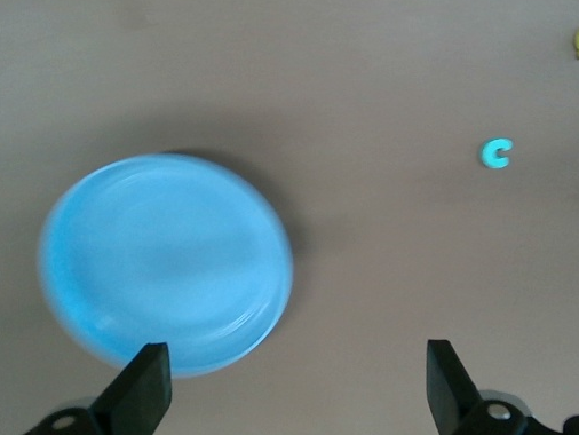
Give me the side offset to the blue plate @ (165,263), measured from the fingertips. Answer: 13.3 cm left
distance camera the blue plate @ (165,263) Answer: 38.8 cm
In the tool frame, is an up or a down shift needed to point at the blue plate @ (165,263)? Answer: down
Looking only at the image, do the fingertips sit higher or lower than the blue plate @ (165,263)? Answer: lower
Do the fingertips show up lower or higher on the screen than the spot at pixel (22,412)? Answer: higher
